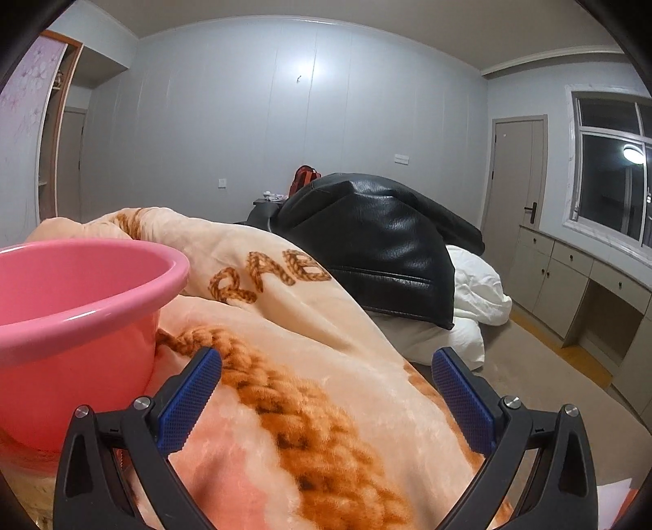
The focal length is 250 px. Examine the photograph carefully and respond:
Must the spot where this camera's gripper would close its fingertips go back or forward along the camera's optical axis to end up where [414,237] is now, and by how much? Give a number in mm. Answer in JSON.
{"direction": "forward", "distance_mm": 449}

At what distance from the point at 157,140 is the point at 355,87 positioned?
257.8 centimetres

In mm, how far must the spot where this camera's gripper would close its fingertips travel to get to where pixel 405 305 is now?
483

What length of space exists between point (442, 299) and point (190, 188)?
10.052 feet

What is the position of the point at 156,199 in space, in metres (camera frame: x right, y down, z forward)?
(-2.134, -1.052, 2.585)

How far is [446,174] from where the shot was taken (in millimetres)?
3116

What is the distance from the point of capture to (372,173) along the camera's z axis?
2.968 metres

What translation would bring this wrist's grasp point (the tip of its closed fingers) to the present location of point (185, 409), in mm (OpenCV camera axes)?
(-53, 11, -53)

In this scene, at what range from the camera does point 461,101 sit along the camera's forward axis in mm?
2675

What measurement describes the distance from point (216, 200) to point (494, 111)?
14.177ft

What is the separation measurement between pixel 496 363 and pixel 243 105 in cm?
329.3

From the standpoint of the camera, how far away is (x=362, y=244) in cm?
58.7

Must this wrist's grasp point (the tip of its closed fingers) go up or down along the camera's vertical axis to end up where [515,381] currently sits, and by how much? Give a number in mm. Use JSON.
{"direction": "down", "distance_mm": 309}

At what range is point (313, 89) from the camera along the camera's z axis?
2.419 m

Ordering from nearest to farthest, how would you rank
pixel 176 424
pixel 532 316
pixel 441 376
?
1. pixel 176 424
2. pixel 441 376
3. pixel 532 316

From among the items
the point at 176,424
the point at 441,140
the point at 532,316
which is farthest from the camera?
the point at 441,140

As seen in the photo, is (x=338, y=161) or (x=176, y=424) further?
(x=338, y=161)

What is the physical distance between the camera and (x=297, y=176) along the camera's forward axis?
252.4cm

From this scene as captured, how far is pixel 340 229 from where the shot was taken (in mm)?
612

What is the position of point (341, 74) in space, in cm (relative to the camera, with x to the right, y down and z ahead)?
(21.0, -258.7, 237.6)

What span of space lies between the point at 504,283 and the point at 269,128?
358.6 cm

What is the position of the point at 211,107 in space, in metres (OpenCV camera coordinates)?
(-1.362, -2.094, 2.287)

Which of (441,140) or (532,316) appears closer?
(532,316)

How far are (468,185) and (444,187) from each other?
470 mm

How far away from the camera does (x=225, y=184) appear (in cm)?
271.5

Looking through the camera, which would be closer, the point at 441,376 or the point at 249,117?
the point at 441,376

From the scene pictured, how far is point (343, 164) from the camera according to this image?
2.863 meters
